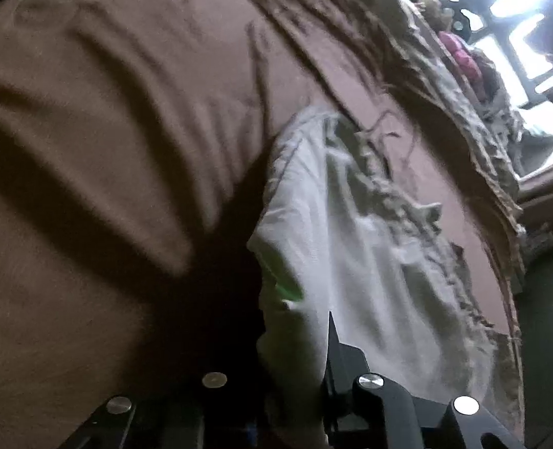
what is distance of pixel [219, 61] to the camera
approximately 0.272 metres
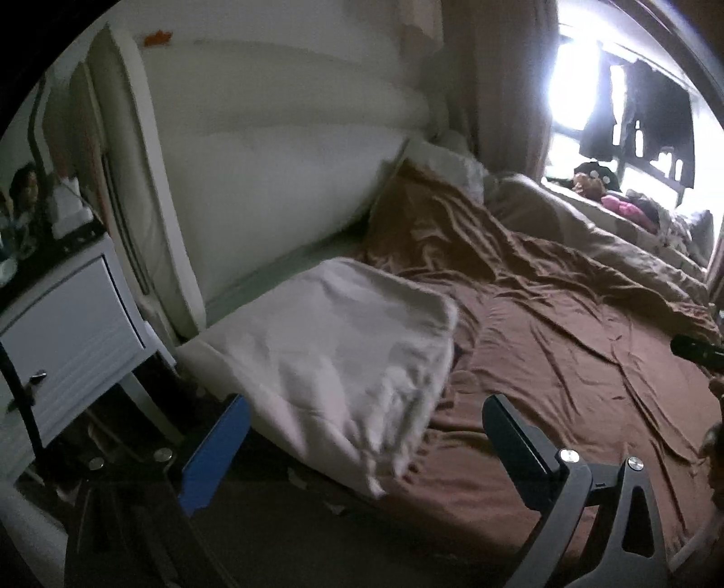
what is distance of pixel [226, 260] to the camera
approximately 0.549 metres
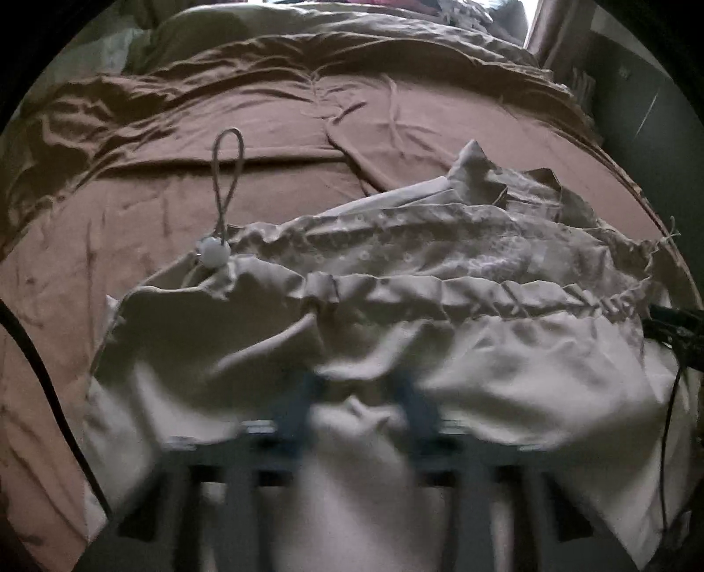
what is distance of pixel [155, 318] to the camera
approximately 0.115 metres
